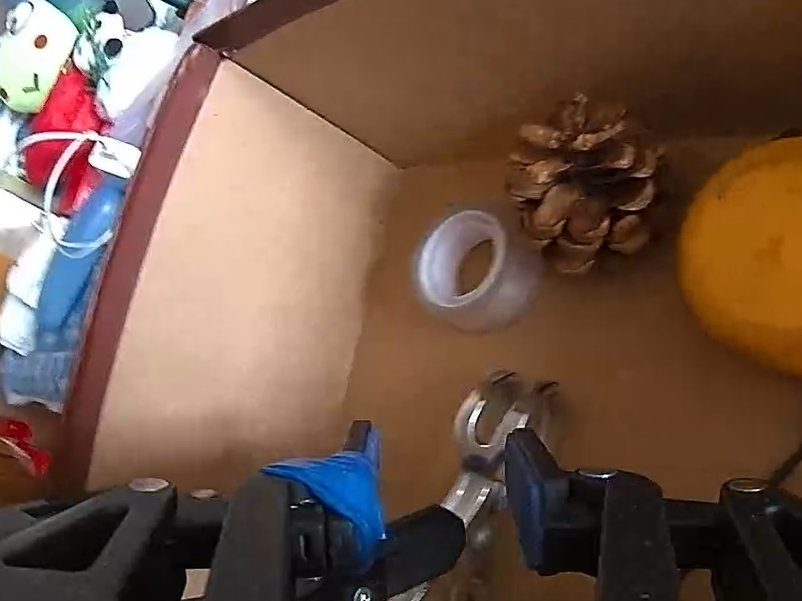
<question>Which way, left or right, should you tell someone standing behind the camera and facing the same way to turn so the pine cone is straight ahead?</question>
<answer>right</answer>
<question>If the camera panned right, would the pine cone's distance from the centre of the view grow?</question>
<answer>no</answer>
